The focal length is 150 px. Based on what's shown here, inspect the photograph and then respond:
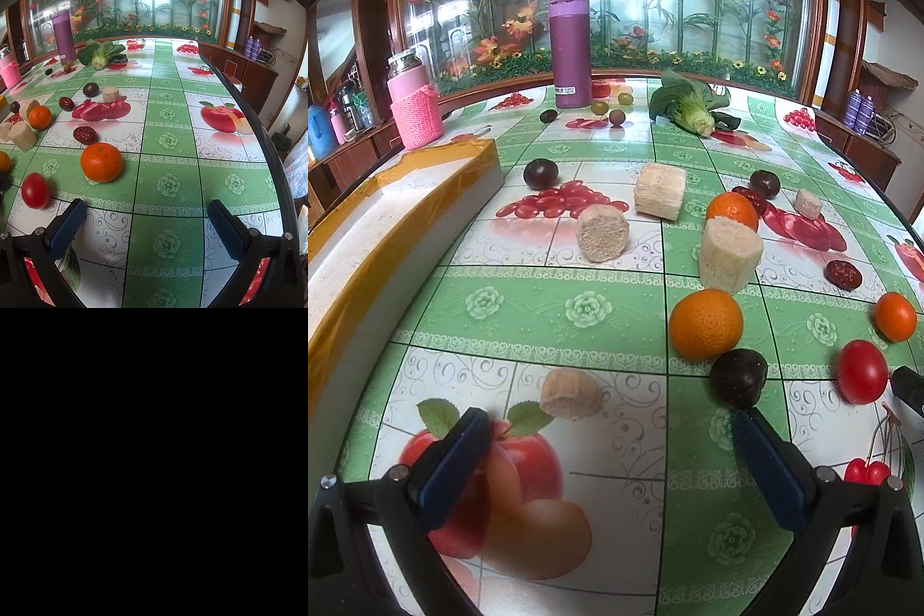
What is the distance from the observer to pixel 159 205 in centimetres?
11.2

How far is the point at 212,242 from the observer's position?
0.093m

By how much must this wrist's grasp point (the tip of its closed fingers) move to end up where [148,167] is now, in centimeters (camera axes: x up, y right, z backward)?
(2.7, 0.1, -0.6)

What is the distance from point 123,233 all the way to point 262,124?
24.0cm

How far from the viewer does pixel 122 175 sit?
0.420 feet

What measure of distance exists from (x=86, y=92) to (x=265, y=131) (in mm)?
287

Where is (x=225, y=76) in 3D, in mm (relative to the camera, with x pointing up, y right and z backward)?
(193, 181, -295)

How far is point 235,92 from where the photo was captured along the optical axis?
0.793ft

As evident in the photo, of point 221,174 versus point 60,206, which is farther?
point 221,174

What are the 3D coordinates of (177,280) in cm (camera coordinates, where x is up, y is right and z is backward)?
(-9.1, 1.9, -7.4)

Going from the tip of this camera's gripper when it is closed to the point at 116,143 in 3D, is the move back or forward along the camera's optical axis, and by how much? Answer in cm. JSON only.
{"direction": "forward", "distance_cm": 2.3}

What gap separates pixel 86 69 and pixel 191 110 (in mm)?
304

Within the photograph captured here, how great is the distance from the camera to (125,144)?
15.0 centimetres

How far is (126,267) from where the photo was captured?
7.9 centimetres

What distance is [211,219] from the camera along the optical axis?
3.91 inches

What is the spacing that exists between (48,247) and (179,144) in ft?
0.480

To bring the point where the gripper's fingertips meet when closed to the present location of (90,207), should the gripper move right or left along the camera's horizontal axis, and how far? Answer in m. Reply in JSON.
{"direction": "left", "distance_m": 0.046}

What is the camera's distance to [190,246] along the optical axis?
0.300 feet

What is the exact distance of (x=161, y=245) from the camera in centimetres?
9.2

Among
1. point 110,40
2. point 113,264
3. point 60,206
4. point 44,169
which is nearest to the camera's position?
point 113,264

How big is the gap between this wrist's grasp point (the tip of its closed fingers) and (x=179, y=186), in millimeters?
32

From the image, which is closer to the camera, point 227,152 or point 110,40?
point 227,152

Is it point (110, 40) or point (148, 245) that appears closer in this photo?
point (148, 245)

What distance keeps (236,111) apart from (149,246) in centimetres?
22.2

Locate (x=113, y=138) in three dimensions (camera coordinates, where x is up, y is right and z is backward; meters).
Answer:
(0.017, -0.045, -0.155)

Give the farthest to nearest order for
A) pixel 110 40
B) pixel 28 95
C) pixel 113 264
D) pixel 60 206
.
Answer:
pixel 110 40
pixel 28 95
pixel 60 206
pixel 113 264

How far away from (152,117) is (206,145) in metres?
0.074
